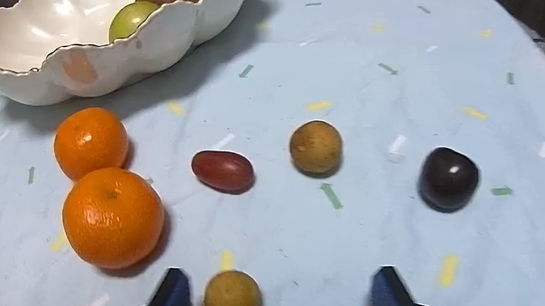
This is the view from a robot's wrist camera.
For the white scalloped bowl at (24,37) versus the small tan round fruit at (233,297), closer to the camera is the small tan round fruit.
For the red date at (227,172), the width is 1.9 centimetres.
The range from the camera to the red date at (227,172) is 17.5 centimetres.
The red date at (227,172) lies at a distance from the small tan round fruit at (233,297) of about 6.6 centimetres.
